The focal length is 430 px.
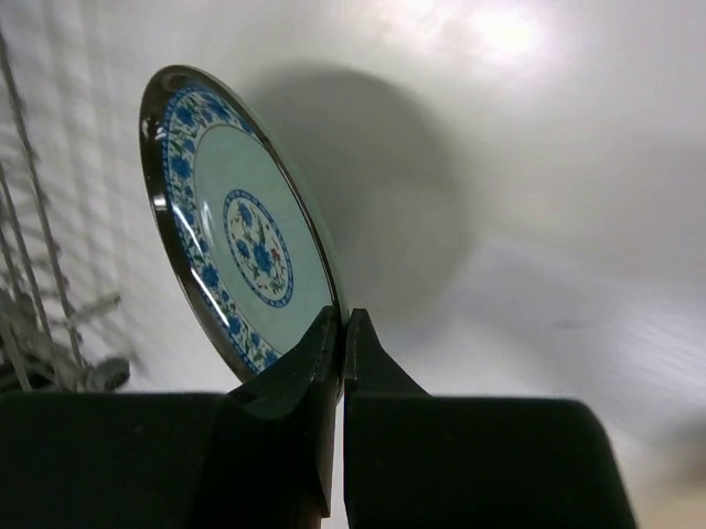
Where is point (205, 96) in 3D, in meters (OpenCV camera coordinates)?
(-0.058, -0.061, 0.159)

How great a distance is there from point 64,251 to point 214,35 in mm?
293

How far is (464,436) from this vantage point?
0.031 metres

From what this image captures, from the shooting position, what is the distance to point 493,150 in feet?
0.503

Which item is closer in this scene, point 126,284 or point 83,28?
point 83,28

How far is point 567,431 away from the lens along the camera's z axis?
0.031 meters

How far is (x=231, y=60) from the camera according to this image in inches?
7.86

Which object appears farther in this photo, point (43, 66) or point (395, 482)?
point (43, 66)

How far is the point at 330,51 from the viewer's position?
0.562ft

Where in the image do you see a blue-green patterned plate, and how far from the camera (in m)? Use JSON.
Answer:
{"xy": [238, 258], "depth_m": 0.200}

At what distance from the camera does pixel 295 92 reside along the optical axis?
188 millimetres

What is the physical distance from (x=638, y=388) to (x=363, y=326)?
114 millimetres

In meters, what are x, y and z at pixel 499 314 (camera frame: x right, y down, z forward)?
(0.056, 0.022, 0.178)

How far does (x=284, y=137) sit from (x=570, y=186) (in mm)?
125

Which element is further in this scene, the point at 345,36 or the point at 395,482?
the point at 345,36

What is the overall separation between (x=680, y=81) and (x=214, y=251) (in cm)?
18.8

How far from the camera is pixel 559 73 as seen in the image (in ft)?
0.437

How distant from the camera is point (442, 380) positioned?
209mm
